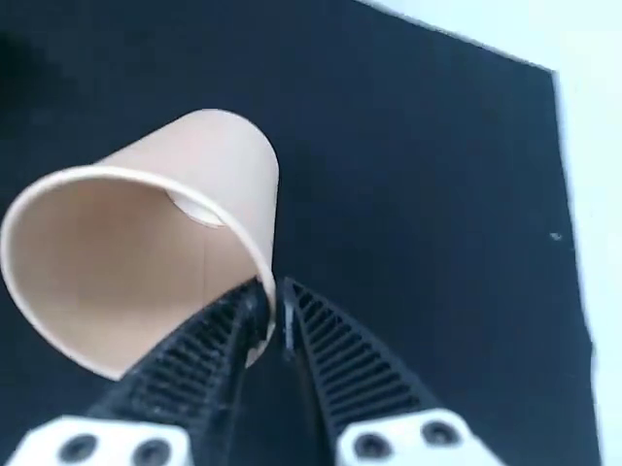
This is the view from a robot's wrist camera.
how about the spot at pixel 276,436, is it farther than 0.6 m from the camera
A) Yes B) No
B
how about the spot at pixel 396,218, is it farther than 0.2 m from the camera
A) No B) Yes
B
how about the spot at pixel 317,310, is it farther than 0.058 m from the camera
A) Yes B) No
A
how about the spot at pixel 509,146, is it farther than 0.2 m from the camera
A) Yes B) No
A
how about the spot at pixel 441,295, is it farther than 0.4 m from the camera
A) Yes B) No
B
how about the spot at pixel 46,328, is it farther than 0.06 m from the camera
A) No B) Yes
B
